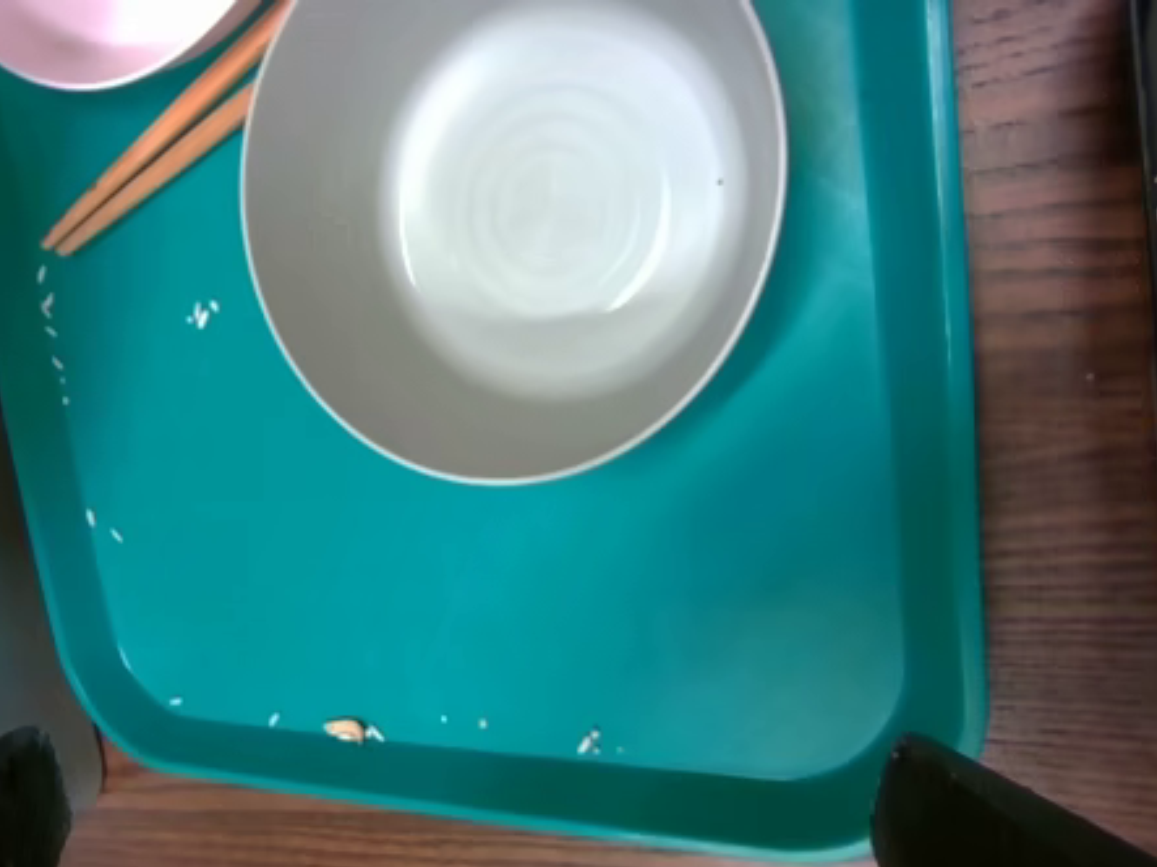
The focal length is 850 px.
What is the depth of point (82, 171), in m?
0.284
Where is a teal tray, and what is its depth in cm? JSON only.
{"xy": [709, 601], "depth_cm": 21.6}
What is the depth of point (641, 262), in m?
0.204
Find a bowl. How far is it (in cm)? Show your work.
Position in the image: (515, 157)
Edge pixels: (246, 241), (774, 241)
Span in pixels = 774 - 246 = 528 px
Physical span ≈ 12.4 cm
Distance from the camera = focal length · physical span / span in pixels = 850 · 12.4 / 528 = 20.0 cm
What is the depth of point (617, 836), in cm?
22.3
